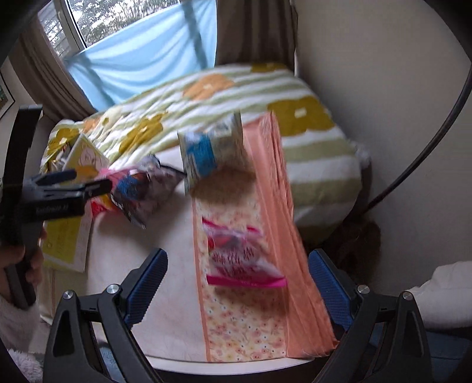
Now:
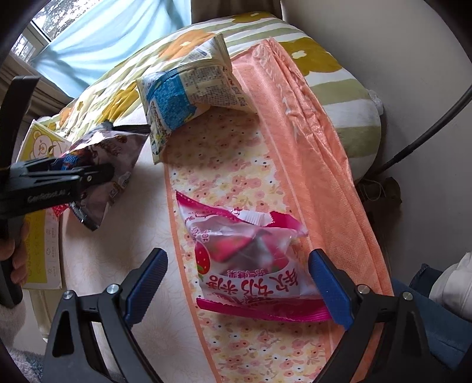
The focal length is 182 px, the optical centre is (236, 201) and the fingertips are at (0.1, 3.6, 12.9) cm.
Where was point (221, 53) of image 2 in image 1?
[238, 128]
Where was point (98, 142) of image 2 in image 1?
[153, 174]
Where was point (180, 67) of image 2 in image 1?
[211, 135]
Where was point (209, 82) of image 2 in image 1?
[228, 151]
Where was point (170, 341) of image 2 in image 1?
[178, 312]
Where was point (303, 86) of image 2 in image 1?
[282, 161]
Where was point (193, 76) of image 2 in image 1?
[218, 144]
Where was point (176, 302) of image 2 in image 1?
[189, 283]
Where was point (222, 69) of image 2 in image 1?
[237, 142]
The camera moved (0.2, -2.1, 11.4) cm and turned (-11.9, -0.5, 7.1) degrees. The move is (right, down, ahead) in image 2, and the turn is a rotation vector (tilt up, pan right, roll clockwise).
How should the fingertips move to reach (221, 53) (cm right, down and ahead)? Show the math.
In image 1: (238, 128)
Lens distortion: too large to triangulate
Depth by eye ≈ 14.9 cm
Right of the camera ≈ -1.6 cm
Down from the camera ≈ -16.3 cm
From the fingertips = (right, down, depth) - fingertips = (-1.6, -16.3, 14.9) - (0.1, 3.6, 12.9) = (-1.7, -19.9, 2.0) cm
If I closed now, would that point be between the fingertips? no
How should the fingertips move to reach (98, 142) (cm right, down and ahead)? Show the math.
In image 1: (153, 174)
Lens distortion: too large to triangulate
Depth by eye ≈ 13.5 cm
Right of the camera ≈ -13.8 cm
Down from the camera ≈ -6.0 cm
From the fingertips = (right, down, depth) - fingertips = (-13.8, -6.0, 13.5) - (0.1, 3.6, 12.9) = (-13.9, -9.6, 0.6) cm
If I closed now, would that point be between the fingertips? no
